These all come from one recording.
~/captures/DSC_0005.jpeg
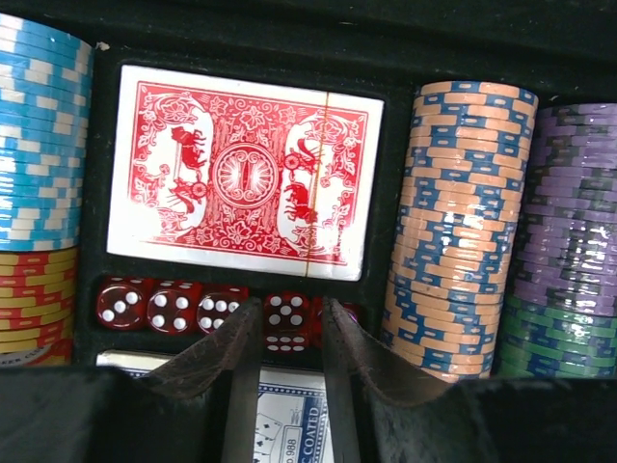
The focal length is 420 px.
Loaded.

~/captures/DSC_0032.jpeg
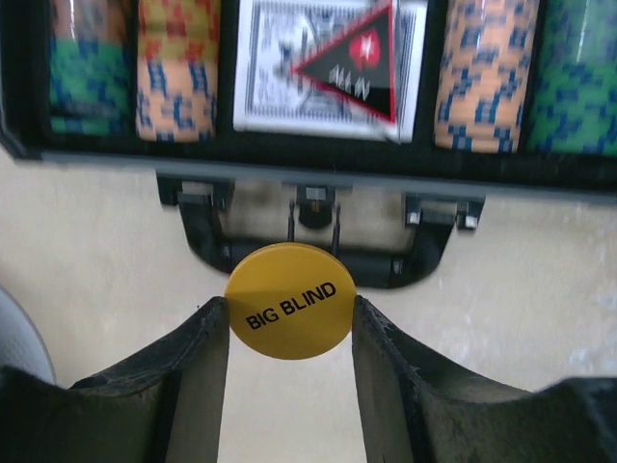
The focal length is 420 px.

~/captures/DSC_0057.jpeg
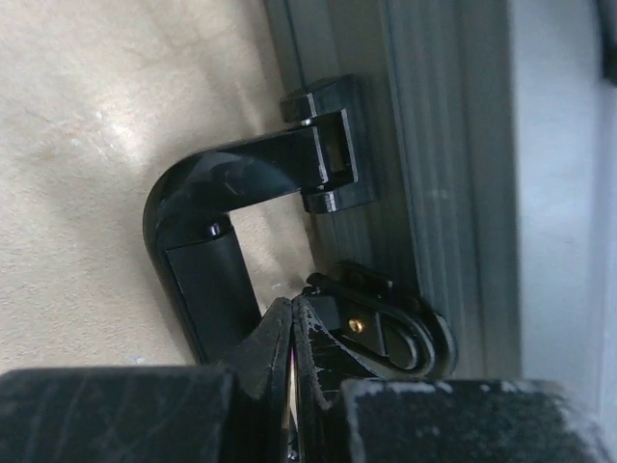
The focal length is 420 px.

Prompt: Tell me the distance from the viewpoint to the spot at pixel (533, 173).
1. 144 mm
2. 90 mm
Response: 2. 90 mm

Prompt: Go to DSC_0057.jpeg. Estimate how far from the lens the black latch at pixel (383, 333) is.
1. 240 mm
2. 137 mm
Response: 2. 137 mm

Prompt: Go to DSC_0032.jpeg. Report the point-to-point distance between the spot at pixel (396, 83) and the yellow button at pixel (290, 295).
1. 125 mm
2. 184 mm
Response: 1. 125 mm

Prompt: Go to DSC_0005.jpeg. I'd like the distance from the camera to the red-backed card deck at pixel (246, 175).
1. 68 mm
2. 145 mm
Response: 2. 145 mm

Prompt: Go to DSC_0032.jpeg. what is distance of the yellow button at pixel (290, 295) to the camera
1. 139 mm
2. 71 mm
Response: 1. 139 mm

